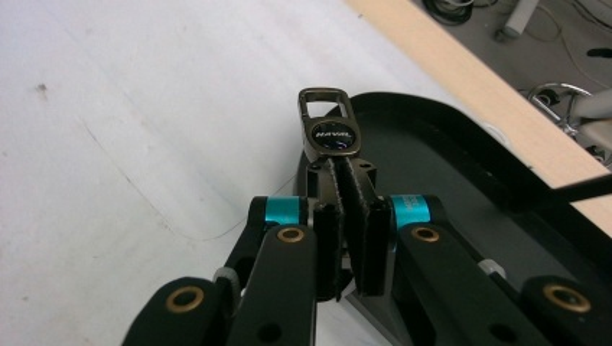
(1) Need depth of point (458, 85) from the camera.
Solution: 11.8 inches.
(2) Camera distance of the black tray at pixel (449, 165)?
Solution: 9.7 inches.
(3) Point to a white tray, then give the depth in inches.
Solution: This photo doesn't show any white tray.
